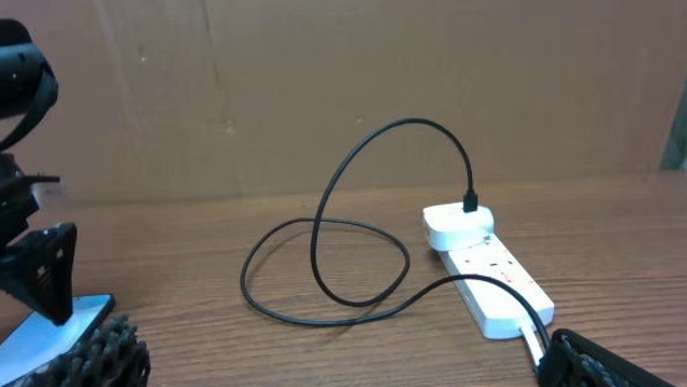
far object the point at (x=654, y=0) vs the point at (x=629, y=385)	the point at (x=654, y=0)
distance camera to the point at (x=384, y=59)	56 centimeters
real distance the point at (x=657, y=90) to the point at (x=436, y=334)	51 centimeters
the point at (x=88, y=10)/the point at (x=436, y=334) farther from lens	the point at (x=88, y=10)
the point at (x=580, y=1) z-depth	52 centimeters
